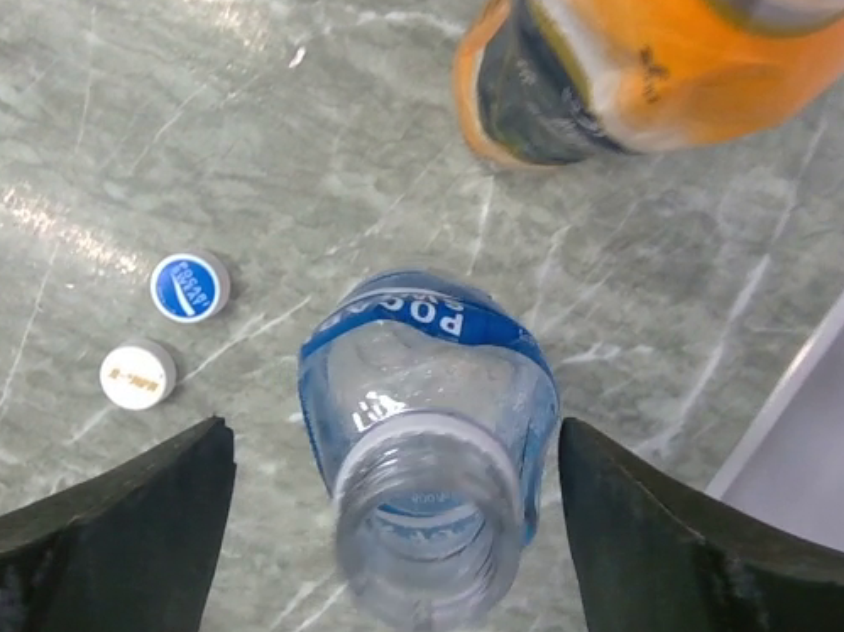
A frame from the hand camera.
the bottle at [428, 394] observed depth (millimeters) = 119
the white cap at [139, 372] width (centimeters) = 3
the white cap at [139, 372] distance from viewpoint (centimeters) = 29
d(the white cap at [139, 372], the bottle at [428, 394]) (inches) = 8
